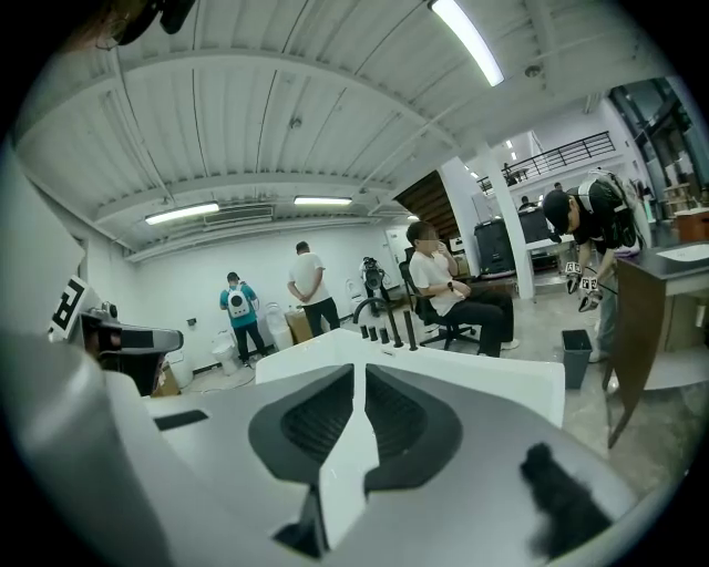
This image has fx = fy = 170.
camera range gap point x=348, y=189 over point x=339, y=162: 0.99 meters
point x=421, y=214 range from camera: 4.39 meters
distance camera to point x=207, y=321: 2.69 meters
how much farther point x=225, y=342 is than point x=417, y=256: 1.28 meters
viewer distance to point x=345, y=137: 1.93 meters
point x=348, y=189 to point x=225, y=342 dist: 4.00 meters
